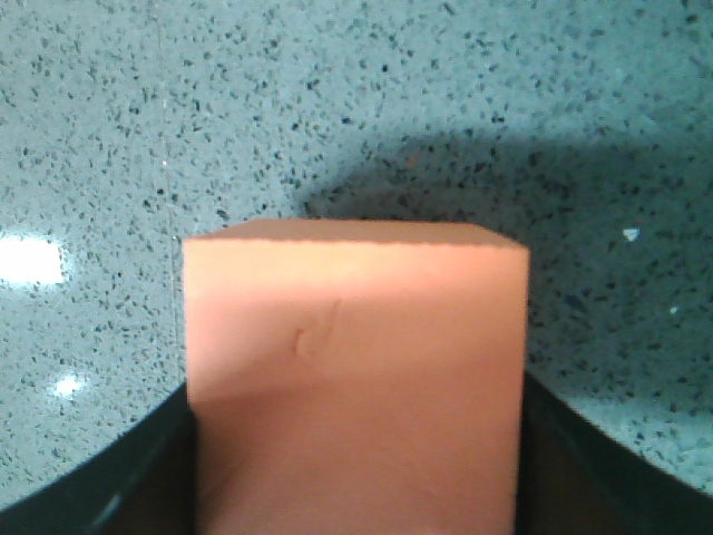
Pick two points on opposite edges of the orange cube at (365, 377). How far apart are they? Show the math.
Actual size: about 5.8 cm
Edge pixels: (187, 377), (523, 377)
Apparent size = 523 - 187 = 336 px
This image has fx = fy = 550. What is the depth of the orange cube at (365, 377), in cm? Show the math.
Depth = focal length * actual size / apparent size = 550 * 5.8 / 336 = 9.5 cm
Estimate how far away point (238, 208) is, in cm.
16.9
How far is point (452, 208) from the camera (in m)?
0.150
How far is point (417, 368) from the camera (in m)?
0.095
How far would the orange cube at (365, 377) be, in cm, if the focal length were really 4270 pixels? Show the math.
Depth = focal length * actual size / apparent size = 4270 * 5.8 / 336 = 73.7 cm
